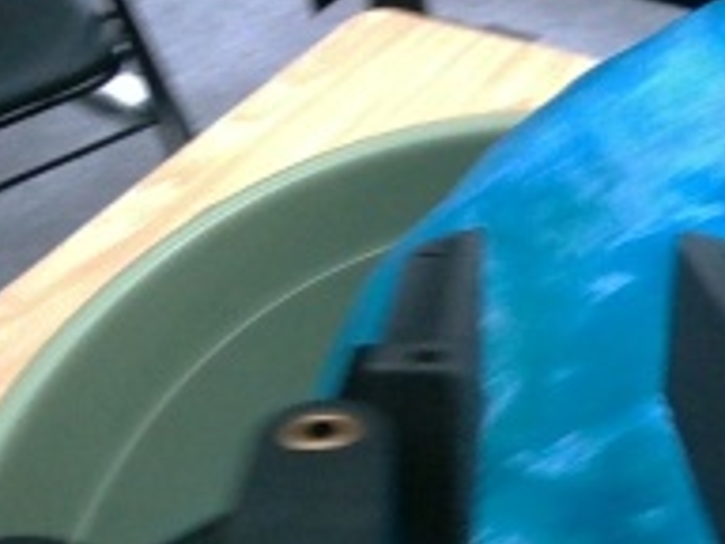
Q1. Let me know the depth of point 254,66. (in metres)
A1. 1.815 metres

Q2. Let me know the depth of point 458,330. (in metres)
A2. 0.080 metres

Q3. Let me know the depth of point 141,466. (in metres)
A3. 0.201 metres

Q4. Let me know the depth of point 134,530. (in metres)
A4. 0.198 metres

Q5. Let me know the depth of point 436,54. (in metres)
A5. 0.606 metres

Q6. Let me know the depth of point 171,205. (in metres)
A6. 0.544 metres

Q7. Point 43,413 is how far from the camera, in metres?
A7. 0.180 metres

